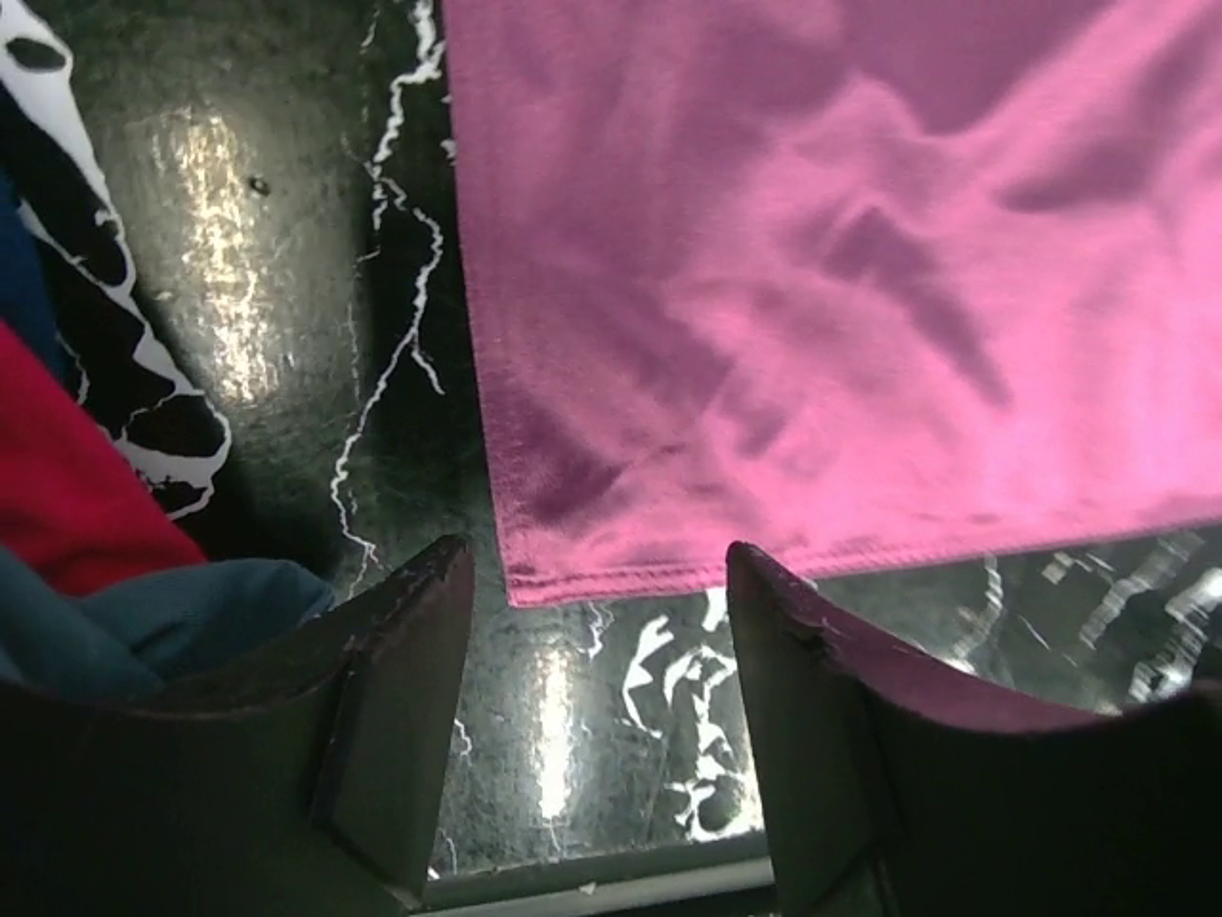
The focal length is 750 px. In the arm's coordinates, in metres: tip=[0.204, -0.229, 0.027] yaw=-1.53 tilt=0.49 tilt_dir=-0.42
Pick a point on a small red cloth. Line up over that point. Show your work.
Small red cloth: at (83, 520)
Where the gripper would land: (585, 516)
Error right in the image ≈ -0.089 m
Error up in the image ≈ 0.020 m
Image right, in the arm's axes = (cos(yaw), sin(yaw)) = (cos(-1.53), sin(-1.53)) = (0.041, -0.999)
Image up, in the arm's axes = (-sin(yaw), cos(yaw)) = (0.999, 0.041)
Move = error right × image right + error up × image up = -0.089 × (0.041, -0.999) + 0.020 × (0.999, 0.041) = (0.016, 0.090) m
Target = tip + move = (0.204, -0.229) + (0.016, 0.090) = (0.220, -0.139) m
Distance to move = √(0.016² + 0.090²) = 0.091 m
Already lined up (within 0.02 m)? 0.091 ≥ 0.02, so no
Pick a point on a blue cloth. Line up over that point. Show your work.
Blue cloth: at (27, 314)
Where the gripper would land: (585, 516)
Error right in the image ≈ -0.093 m
Error up in the image ≈ 0.051 m
Image right, in the arm's axes = (cos(yaw), sin(yaw)) = (cos(-1.53), sin(-1.53)) = (0.041, -0.999)
Image up, in the arm's axes = (-sin(yaw), cos(yaw)) = (0.999, 0.041)
Move = error right × image right + error up × image up = -0.093 × (0.041, -0.999) + 0.051 × (0.999, 0.041) = (0.047, 0.095) m
Target = tip + move = (0.204, -0.229) + (0.047, 0.095) = (0.251, -0.134) m
Distance to move = √(0.047² + 0.095²) = 0.106 m
Already lined up (within 0.02 m)? 0.106 ≥ 0.02, so no
